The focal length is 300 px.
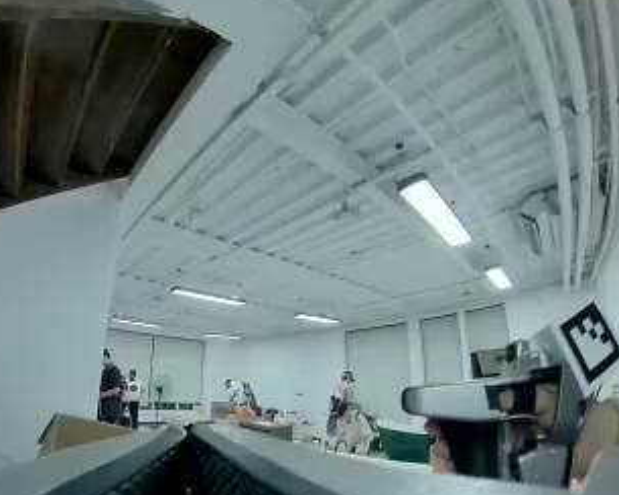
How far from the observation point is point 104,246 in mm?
1631

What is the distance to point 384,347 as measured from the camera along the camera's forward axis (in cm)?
500.0

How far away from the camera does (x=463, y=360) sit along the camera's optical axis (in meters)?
4.763

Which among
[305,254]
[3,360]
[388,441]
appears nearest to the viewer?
[3,360]

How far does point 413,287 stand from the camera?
184.41 inches

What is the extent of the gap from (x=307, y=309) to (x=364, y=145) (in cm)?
310.7

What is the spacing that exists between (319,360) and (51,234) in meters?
4.327

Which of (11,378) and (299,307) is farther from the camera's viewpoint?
(299,307)

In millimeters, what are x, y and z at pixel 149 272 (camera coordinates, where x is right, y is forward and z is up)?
(-2044, 3573, -315)

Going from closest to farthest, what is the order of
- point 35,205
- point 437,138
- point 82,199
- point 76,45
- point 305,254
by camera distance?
point 76,45, point 35,205, point 82,199, point 437,138, point 305,254

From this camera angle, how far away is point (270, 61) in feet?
3.949

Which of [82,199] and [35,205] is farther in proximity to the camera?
[82,199]

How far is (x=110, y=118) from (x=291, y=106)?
0.983m

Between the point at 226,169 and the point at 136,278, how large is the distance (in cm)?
250.4

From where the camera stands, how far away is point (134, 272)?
139.32 inches

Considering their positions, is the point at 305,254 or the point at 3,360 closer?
the point at 3,360

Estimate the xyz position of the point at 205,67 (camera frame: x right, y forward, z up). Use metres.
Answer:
(-0.408, 1.234, 0.820)

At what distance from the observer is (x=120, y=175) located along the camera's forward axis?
177.6cm

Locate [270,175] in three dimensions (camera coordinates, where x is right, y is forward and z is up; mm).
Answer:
(-271, 2299, 542)

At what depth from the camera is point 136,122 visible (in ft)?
4.980

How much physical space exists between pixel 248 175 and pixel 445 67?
1.423m

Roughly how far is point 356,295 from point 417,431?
2.264 meters

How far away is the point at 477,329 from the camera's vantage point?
4.941m
